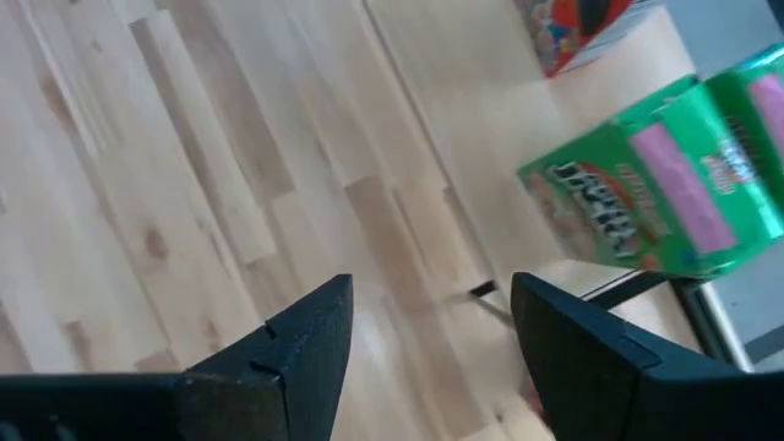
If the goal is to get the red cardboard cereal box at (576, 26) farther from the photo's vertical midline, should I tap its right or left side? Left
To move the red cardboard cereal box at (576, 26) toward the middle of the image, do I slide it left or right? Left
